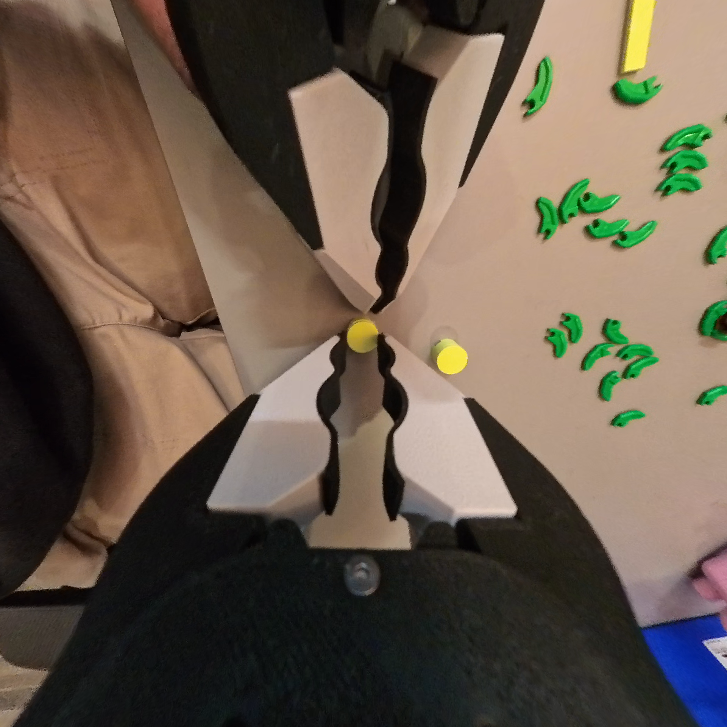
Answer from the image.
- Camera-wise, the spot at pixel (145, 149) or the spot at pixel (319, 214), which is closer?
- the spot at pixel (319, 214)
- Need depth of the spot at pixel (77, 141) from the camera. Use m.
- 0.179m
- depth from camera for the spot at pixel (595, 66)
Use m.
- 0.126m
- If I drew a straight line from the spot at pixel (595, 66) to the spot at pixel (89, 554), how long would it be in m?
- 0.459m
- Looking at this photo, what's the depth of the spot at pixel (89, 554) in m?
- 0.262m
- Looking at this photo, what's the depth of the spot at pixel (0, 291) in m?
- 0.160m
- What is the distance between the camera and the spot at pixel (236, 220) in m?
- 0.144m
